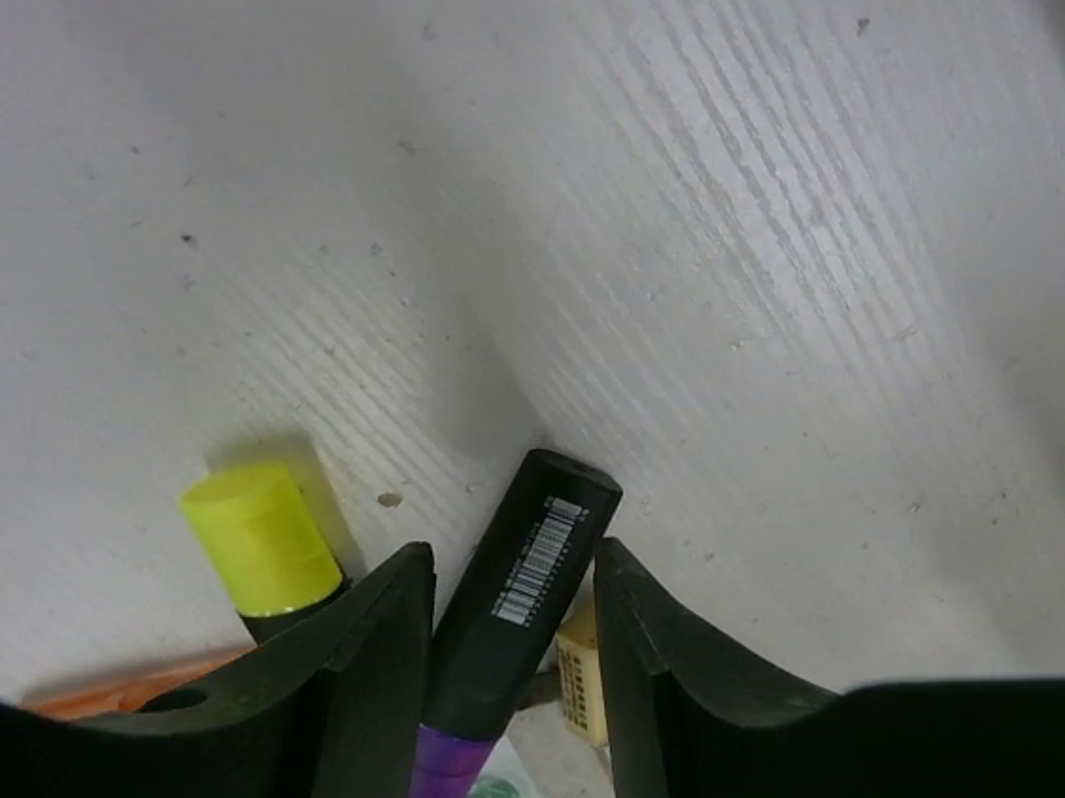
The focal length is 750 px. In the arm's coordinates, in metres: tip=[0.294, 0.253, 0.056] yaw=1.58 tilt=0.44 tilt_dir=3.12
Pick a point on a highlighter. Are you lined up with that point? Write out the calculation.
Highlighter: at (525, 570)
Spot straight below the gripper: (515, 508)
Error right in the picture ≈ 0.002 m
Error up in the picture ≈ -0.014 m
Picture right, in the arm's axes = (cos(yaw), sin(yaw)) = (cos(1.58), sin(1.58)) = (-0.009, 1.000)
Picture up, in the arm's axes = (-sin(yaw), cos(yaw)) = (-1.000, -0.009)
Move = error right · picture right + error up · picture up = 0.002 · (-0.009, 1.000) + (-0.014) · (-1.000, -0.009) = (0.014, 0.002) m
Goal = tip + move = (0.294, 0.253) + (0.014, 0.002) = (0.308, 0.255) m
Length of the move = √(0.014² + 0.002²) = 0.014 m
Lined up (within 0.02 m)? 0.014 < 0.02, so yes
